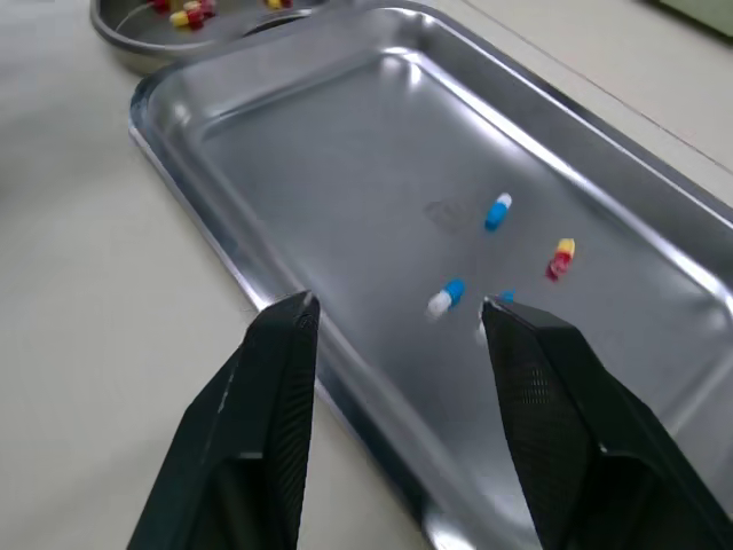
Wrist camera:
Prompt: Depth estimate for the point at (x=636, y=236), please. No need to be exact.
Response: 23 cm

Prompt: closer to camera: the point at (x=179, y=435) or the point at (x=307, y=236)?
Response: the point at (x=179, y=435)

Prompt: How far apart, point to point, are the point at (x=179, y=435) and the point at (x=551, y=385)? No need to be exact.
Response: 6 cm

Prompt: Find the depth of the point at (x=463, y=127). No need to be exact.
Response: 27 cm

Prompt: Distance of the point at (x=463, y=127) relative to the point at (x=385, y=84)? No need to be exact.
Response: 6 cm

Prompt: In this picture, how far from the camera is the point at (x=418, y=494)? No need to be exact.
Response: 13 cm

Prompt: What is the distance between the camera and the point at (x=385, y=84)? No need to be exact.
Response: 28 cm

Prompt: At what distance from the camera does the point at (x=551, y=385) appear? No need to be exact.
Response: 7 cm

